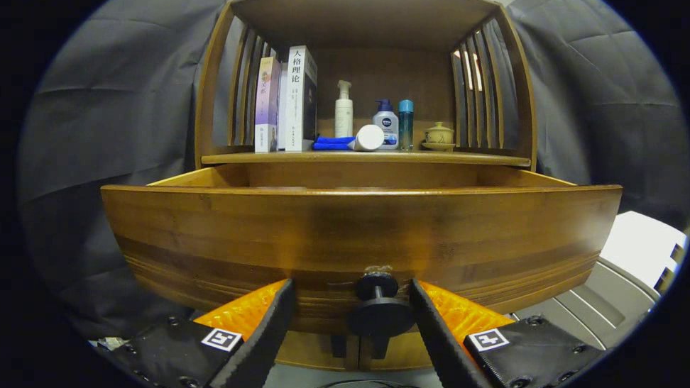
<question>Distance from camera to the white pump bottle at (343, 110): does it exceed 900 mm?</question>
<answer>no</answer>
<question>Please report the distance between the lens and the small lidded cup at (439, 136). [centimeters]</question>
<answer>Its depth is about 52.2 cm.</answer>
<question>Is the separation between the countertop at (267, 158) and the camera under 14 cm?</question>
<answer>no</answer>
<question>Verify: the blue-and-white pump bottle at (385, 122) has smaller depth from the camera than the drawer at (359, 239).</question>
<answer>no</answer>
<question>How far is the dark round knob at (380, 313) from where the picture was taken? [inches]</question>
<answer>It's 4.5 in away.</answer>
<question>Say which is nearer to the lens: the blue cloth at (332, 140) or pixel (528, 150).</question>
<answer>It looks like pixel (528, 150) is nearer.</answer>
